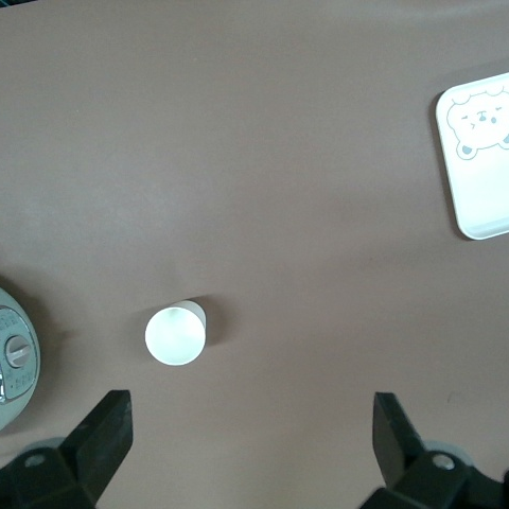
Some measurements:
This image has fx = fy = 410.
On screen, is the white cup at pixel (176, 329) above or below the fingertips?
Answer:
Above.
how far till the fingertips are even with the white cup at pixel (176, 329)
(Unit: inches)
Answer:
Around 13.8 inches.
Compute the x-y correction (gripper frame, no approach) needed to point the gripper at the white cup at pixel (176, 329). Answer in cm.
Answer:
11.8 centimetres left, 5.7 centimetres down.
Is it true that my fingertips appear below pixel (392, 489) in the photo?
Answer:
No.
